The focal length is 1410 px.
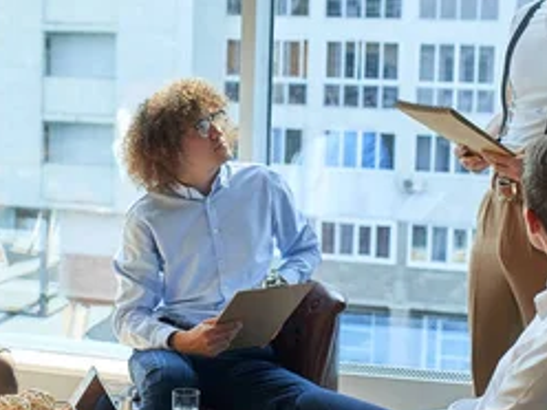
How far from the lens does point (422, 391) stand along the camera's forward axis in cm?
472

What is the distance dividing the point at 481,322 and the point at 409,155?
114cm

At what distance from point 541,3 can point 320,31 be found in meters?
1.17

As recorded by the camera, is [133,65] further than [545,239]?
Yes

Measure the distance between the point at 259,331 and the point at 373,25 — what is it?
4.67 feet

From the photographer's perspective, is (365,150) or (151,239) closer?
(151,239)

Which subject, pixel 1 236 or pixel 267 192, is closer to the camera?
pixel 267 192

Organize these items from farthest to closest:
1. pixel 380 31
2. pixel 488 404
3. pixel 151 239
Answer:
pixel 380 31
pixel 151 239
pixel 488 404

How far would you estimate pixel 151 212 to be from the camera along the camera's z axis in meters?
4.05

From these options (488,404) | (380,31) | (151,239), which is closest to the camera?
(488,404)

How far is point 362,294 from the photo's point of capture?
4.92 m

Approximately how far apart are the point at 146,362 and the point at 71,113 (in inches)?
61.5

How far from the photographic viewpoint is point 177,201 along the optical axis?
13.3ft

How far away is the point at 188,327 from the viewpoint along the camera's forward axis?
399 cm

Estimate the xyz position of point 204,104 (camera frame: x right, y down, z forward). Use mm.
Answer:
(-198, -287, 4027)

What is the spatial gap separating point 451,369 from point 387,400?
254 mm

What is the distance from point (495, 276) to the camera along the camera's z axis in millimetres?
3697

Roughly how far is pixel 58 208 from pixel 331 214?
1044 millimetres

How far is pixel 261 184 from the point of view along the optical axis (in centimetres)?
420

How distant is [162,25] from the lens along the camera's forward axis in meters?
4.98

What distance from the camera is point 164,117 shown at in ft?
13.2

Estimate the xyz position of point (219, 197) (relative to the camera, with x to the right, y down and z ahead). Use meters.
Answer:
(-0.16, -0.02, 4.10)

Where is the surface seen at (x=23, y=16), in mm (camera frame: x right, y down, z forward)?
(-916, -693, 5108)
